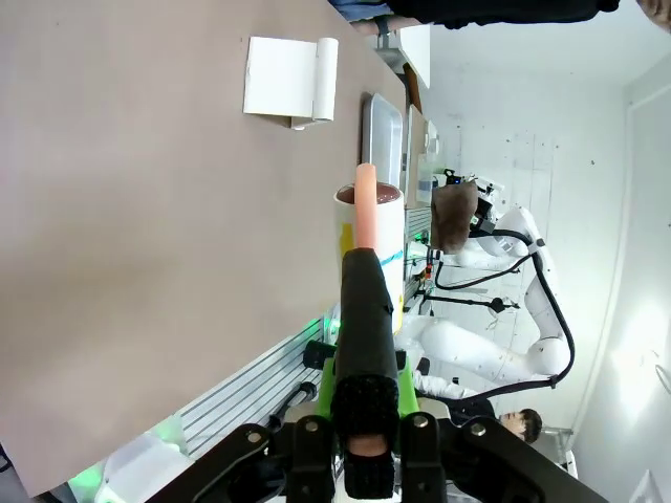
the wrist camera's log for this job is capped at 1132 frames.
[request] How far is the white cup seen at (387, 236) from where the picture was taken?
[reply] approximately 22.6 cm
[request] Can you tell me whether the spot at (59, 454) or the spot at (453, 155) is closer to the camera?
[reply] the spot at (59, 454)
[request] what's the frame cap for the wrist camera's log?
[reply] 1132 frames
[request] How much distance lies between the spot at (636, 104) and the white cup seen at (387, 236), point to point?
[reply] approximately 399.6 cm
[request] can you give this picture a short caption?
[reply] a gripper holds a dark-handled tool over a brown table, with a white robot arm in the background.
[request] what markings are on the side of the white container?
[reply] yellow and blue marks
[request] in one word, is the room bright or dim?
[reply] bright
